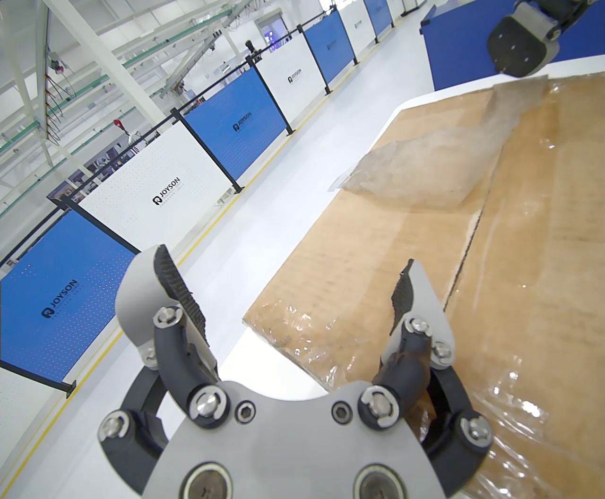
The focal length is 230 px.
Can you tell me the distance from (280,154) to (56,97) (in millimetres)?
6149

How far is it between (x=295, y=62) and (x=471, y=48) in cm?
331.7

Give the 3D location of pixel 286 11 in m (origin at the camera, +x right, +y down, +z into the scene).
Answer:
(-0.270, -8.702, 7.529)

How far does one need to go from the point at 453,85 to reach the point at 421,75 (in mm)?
2370

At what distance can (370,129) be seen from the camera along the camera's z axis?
7.283 ft

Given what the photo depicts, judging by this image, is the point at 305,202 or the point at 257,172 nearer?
the point at 305,202

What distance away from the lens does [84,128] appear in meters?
6.156

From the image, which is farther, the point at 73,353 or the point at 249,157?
the point at 249,157

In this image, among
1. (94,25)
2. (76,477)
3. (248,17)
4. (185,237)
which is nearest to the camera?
(76,477)

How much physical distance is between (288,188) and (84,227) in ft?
6.550

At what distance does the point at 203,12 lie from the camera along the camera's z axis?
635.9 cm

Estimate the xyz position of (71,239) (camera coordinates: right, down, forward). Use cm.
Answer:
(-207.7, -14.6, 200.2)

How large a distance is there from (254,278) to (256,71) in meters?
2.780

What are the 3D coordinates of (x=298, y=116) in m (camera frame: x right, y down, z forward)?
(0.080, -2.289, 3.695)

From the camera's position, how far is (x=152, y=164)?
2.343 meters

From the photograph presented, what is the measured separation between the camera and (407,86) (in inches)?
97.77

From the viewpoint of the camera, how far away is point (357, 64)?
4.515 m

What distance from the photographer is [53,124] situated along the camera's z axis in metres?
5.059

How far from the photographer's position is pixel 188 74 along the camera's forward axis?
753.7 cm

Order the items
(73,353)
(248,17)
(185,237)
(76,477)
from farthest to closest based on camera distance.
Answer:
(248,17) > (185,237) > (73,353) > (76,477)

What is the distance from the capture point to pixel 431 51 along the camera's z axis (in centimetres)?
76.1

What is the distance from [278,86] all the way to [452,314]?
12.179 feet
